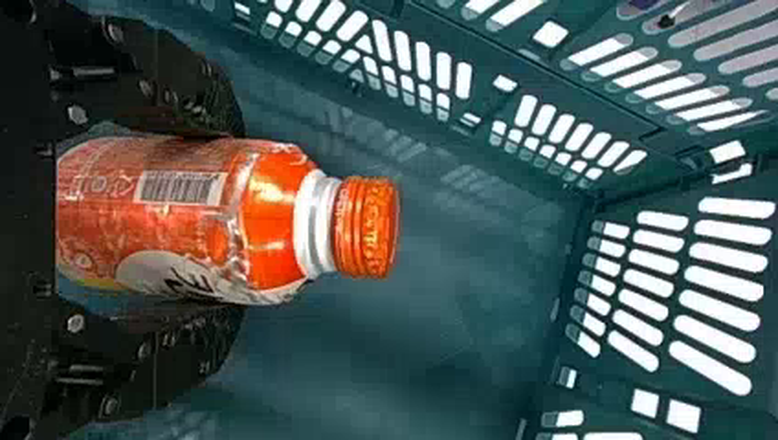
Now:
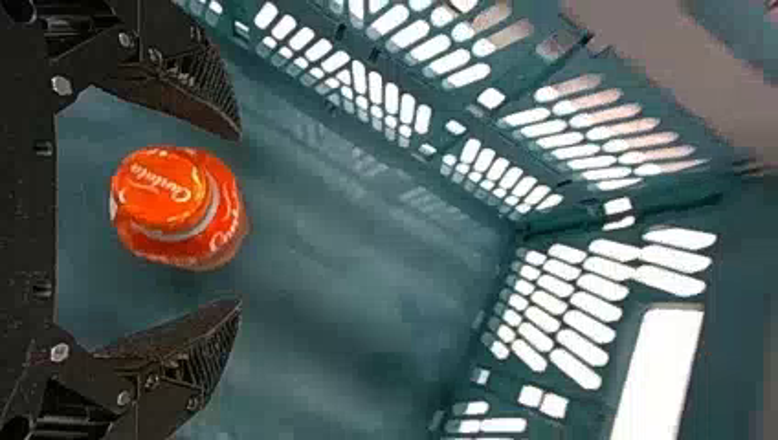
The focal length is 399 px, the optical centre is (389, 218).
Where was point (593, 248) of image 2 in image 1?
[703, 209]
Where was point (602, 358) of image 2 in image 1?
[746, 351]
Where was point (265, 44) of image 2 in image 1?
[270, 24]
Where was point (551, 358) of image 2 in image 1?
[668, 353]
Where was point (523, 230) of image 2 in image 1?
[595, 199]
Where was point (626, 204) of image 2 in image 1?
[739, 148]
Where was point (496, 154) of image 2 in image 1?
[557, 111]
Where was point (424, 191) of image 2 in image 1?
[471, 169]
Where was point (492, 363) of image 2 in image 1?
[583, 362]
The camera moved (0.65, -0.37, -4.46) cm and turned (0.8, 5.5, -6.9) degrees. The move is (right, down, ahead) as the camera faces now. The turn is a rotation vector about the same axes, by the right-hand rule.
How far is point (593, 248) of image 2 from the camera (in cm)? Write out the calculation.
Match in image 1: (703, 209)
Lens distortion: small
Corrected for the turn = (703, 209) rotated by (-0.8, -5.5, 6.9) degrees = (644, 248)
Disparity in x = 644 - 593 = 51 px
Pixels from centre = 644 - 389 = 255 px
Depth = (focal length * move right - pixels from centre * move ahead) / disparity = (399 * 0.65 - 255 * (-4.46)) / 51 = (259.35 - (-1137.3)) / 51 = 1396.65 / 51 = 27.4 cm
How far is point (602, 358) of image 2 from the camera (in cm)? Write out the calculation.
Match in image 1: (746, 351)
Lens distortion: small
Corrected for the turn = (746, 351) rotated by (-0.8, -5.5, 6.9) degrees = (667, 384)
Disparity in x = 667 - 602 = 65 px
Pixels from centre = 667 - 389 = 278 px
Depth = (focal length * move right - pixels from centre * move ahead) / disparity = (399 * 0.65 - 278 * (-4.46)) / 65 = (259.35 - (-1239.88)) / 65 = 1499.23 / 65 = 23.1 cm
